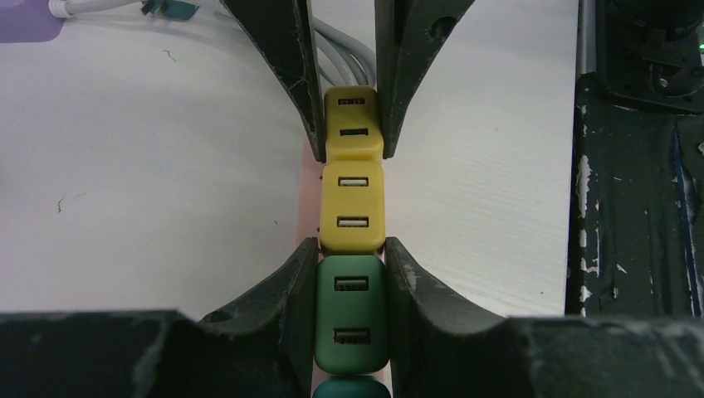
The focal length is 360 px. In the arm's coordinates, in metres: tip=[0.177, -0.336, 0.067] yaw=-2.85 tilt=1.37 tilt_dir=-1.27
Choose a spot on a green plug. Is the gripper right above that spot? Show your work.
Green plug: pixel (350, 319)
Spot straight below the gripper: (352, 245)
Offset right in the picture ≈ 0.000 m
Offset up in the picture ≈ -0.032 m
Picture right, in the arm's axes = (cos(yaw), sin(yaw)) = (cos(-2.85), sin(-2.85)) = (-0.958, -0.287)
Picture up, in the arm's axes = (-sin(yaw), cos(yaw)) = (0.287, -0.958)
Move = offset right × picture right + offset up × picture up = 0.000 × (-0.958, -0.287) + (-0.032) × (0.287, -0.958) = (-0.009, 0.031) m
Target = tip + move = (0.177, -0.336) + (-0.009, 0.031) = (0.168, -0.305) m
Distance to move = √((-0.009)² + 0.031²) = 0.032 m
Lined up (within 0.02 m)? 0.032 ≥ 0.02, so no
